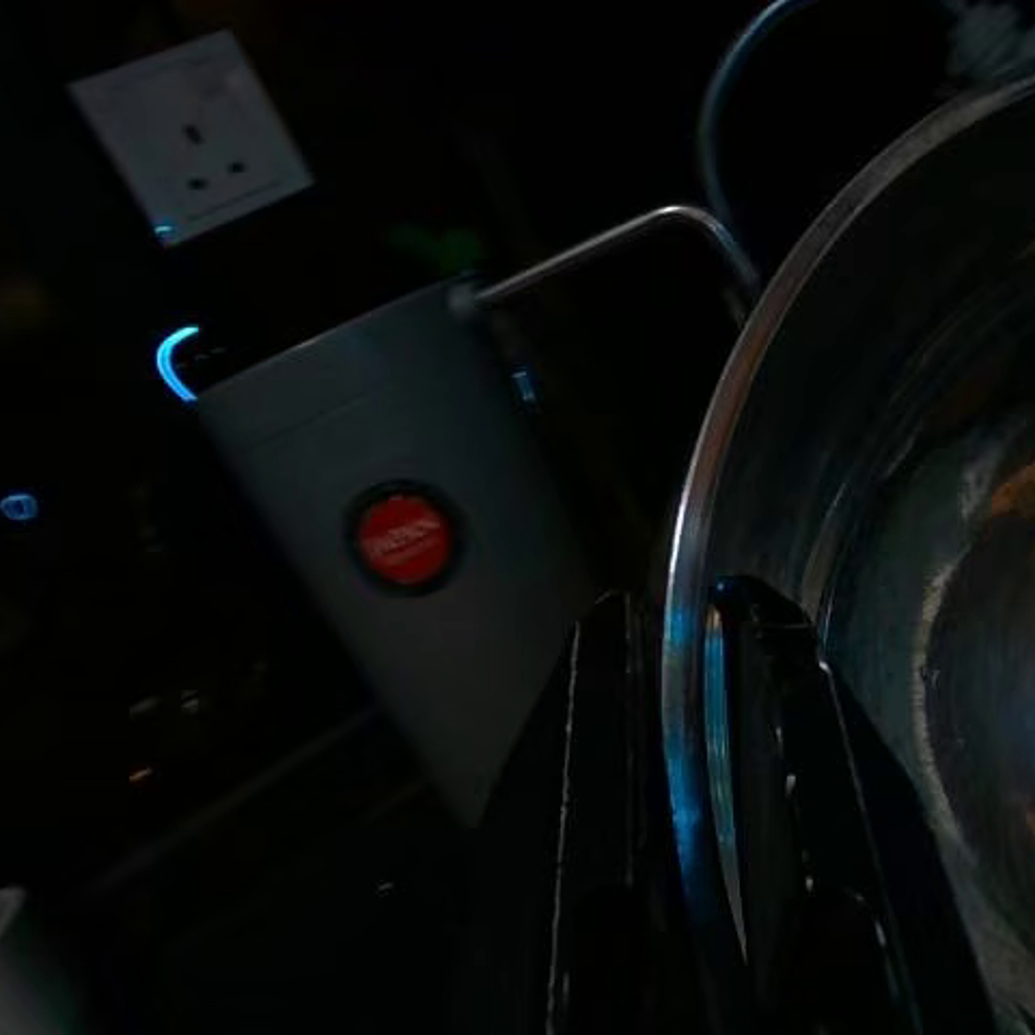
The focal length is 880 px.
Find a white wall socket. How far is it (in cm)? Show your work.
Location: (188, 123)
Opposite edges: (121, 172), (264, 93)
Span in the image = √((264 - 121)² + (172 - 93)²) = 163 px
Real span ≈ 7.4 cm
Depth = focal length · real span / span in the image = 880 · 7.4 / 163 = 40.0 cm
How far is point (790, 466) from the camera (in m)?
0.122
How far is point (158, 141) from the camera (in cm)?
39.6
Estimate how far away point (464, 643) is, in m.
0.374
